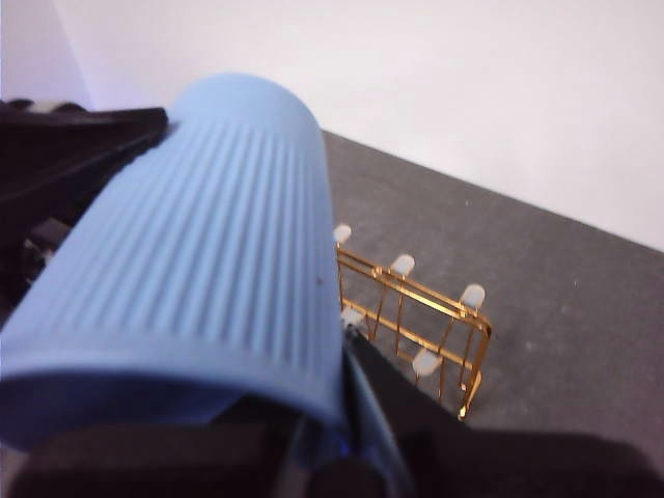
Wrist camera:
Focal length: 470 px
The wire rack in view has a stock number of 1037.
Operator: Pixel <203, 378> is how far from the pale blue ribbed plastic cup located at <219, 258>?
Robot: 28 millimetres
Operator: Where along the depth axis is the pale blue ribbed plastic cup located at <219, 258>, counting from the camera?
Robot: 100 millimetres
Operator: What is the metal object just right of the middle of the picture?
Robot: A gold wire rack
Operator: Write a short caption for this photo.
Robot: Gripper holding a cup near a wire rack
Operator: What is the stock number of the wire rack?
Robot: 1037
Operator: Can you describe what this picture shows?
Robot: A dark gripper holds a light blue ribbed cup tilted over a dark grey surface, with a gold wire rack with white tips behind it and a pale wall in the background.
